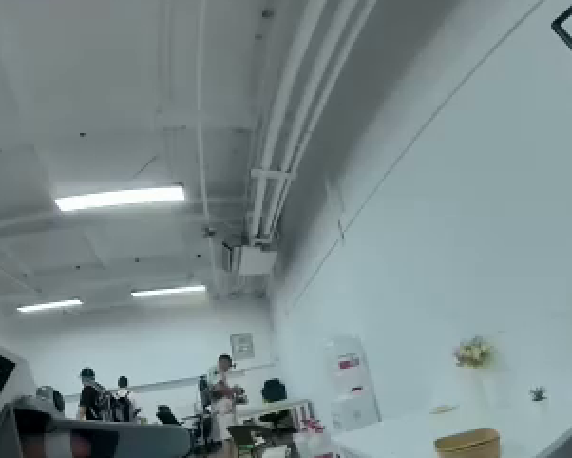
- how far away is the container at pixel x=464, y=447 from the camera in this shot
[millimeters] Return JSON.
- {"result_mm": 445}
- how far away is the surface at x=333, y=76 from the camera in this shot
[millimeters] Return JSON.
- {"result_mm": 1812}
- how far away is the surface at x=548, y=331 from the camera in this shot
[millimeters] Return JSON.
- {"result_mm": 654}
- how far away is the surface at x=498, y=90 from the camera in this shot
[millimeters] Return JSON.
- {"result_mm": 970}
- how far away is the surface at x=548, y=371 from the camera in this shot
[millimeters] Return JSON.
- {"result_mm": 618}
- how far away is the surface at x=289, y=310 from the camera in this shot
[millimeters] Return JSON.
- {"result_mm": 4275}
